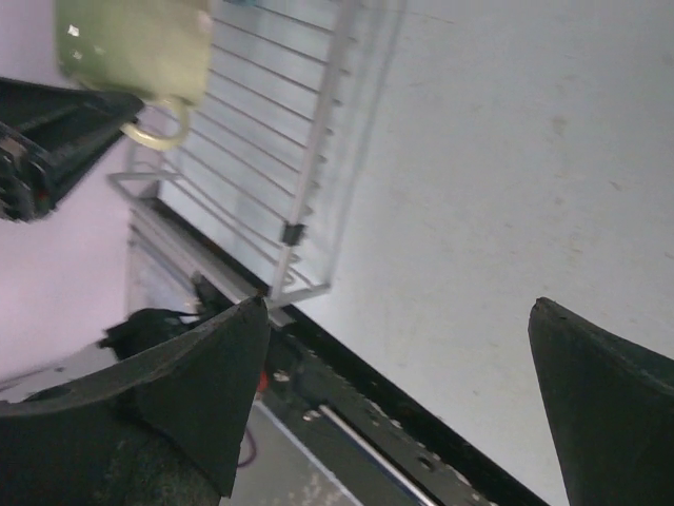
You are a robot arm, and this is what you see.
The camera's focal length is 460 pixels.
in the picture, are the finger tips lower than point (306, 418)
no
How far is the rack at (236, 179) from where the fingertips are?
43.8 cm
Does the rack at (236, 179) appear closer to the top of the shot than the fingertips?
yes
